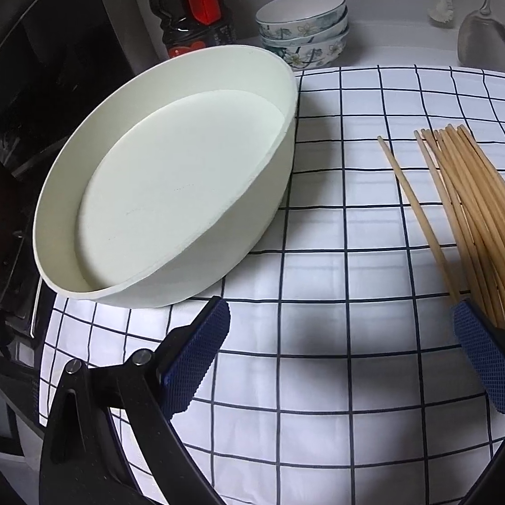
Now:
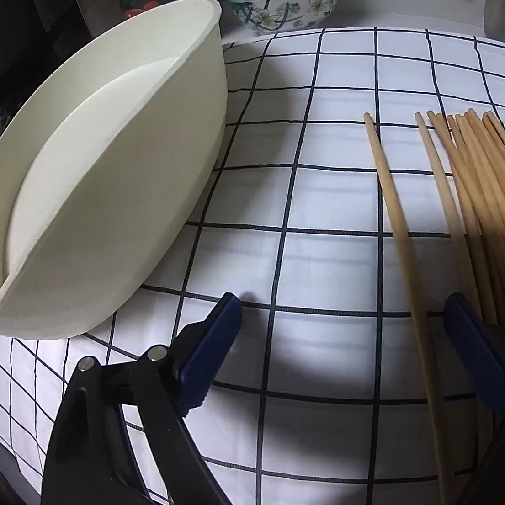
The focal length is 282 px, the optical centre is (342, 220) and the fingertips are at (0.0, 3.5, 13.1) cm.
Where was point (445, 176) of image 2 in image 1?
[436, 170]
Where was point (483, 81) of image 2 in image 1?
[457, 101]
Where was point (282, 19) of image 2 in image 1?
[309, 61]
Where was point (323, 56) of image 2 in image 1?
[345, 91]
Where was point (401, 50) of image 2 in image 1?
[398, 84]
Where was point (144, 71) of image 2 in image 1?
[204, 99]
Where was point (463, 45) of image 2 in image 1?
[442, 75]
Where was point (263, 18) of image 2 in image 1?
[293, 59]
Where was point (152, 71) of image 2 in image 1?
[216, 99]
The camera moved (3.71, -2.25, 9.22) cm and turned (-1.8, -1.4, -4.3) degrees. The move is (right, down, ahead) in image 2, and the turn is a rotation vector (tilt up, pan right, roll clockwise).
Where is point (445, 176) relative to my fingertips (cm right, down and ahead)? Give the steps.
In image 1: (436, 170)
Lens distortion: small
With the camera's turn undone = (436, 170) rotated by (1.8, 1.4, 4.3) degrees = (448, 168)
Disparity in y = 168 - 176 = -8 px, too small to triangulate
Depth by eye ≈ 15.2 cm
Right of the camera ≈ 5.9 cm
Down from the camera ≈ -2.5 cm
Offset = (right, down, depth) - fingertips = (5.9, -2.5, 15.2) - (0.0, 3.5, 13.1) = (5.9, -6.0, 2.1) cm
Is that point where the fingertips would close? no
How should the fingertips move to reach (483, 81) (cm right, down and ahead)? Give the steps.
In image 1: (457, 101)
Lens distortion: too large to triangulate
Depth by eye ≈ 19.5 cm
Right of the camera ≈ 11.9 cm
Down from the camera ≈ -11.8 cm
Offset = (right, down, depth) - fingertips = (11.9, -11.8, 19.5) - (0.0, 3.5, 13.1) = (11.9, -15.3, 6.4) cm
Is that point where the fingertips would close? no
